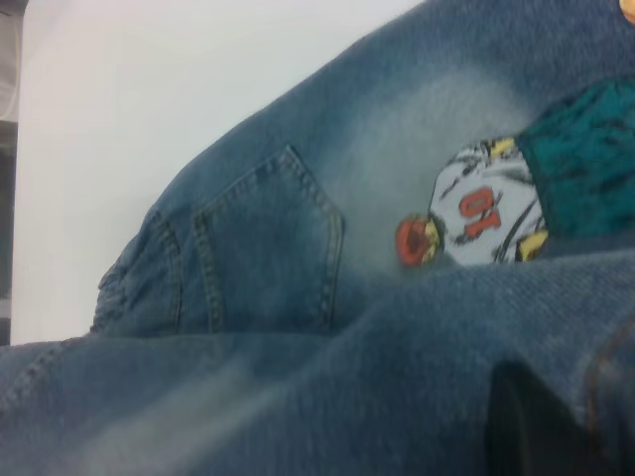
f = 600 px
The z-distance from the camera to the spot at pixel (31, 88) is 0.741 meters.
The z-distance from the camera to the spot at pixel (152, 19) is 0.537 meters.
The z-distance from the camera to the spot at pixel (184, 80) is 0.496 meters.
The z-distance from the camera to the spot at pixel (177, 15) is 0.508 meters.
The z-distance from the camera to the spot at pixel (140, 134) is 0.547 meters.
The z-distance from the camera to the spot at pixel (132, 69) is 0.560 meters.
